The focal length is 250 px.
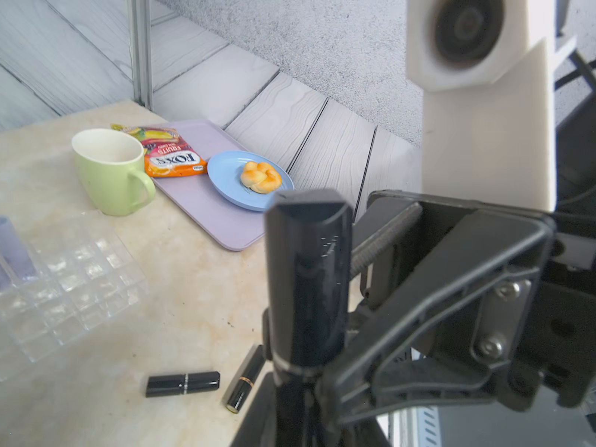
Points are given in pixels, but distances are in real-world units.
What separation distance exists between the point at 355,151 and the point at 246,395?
56.8 centimetres

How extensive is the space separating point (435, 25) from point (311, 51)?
587 millimetres

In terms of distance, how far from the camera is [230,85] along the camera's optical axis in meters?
0.656

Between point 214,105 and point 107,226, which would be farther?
point 214,105

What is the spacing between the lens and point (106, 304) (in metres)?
0.313

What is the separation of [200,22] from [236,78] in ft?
0.469

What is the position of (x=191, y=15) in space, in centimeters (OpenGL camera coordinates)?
(-25.5, 46.7, -63.2)

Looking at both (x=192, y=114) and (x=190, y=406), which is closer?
(x=190, y=406)

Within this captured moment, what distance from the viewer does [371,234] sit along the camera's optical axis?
94 mm

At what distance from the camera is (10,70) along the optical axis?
0.457m

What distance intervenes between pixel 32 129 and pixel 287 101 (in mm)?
505

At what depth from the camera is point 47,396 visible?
239 millimetres

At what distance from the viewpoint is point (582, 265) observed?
0.082m

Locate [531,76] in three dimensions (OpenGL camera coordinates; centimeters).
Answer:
(7.5, 4.4, -8.2)

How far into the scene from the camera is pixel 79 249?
0.350 m

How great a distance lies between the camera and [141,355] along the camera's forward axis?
0.950ft

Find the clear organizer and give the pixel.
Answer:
(62, 285)

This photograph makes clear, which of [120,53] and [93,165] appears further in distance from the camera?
[120,53]
